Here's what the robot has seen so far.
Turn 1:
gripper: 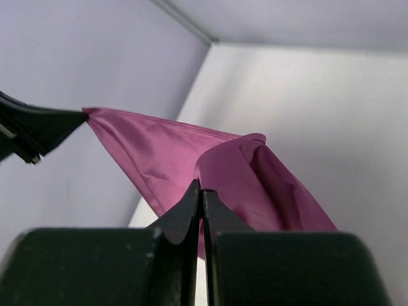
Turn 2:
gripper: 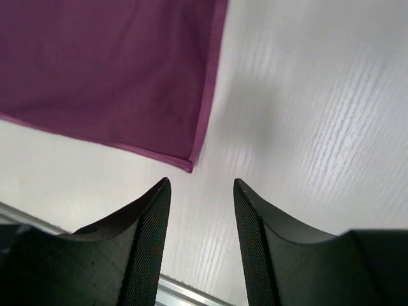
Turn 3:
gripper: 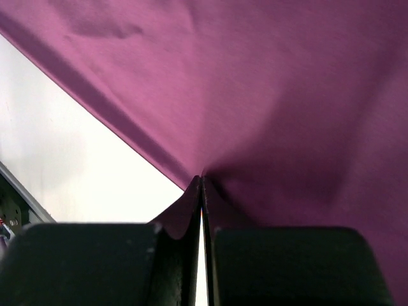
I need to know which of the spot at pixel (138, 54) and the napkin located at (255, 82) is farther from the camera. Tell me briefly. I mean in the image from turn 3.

It's the spot at pixel (138, 54).

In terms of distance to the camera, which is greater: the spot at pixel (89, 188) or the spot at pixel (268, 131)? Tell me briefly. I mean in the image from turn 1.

The more distant is the spot at pixel (89, 188).

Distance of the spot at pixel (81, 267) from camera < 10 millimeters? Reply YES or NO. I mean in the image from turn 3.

NO.

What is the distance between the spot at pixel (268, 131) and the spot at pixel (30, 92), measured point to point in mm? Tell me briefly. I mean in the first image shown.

Straight line: 564 millimeters.

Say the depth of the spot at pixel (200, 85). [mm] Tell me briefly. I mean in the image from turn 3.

It's roughly 137 millimeters from the lens.

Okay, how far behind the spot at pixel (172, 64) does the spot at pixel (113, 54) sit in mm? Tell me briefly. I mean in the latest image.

Something like 24 millimeters.

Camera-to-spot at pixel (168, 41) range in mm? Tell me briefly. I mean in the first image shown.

Around 727 millimeters.

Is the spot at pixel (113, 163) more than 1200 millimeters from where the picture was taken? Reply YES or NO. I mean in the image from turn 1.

NO.

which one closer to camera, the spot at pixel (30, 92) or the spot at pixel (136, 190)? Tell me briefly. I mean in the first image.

The spot at pixel (30, 92) is closer to the camera.

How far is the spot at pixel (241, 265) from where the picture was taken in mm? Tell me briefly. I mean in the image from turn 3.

I'd estimate 30 millimeters.

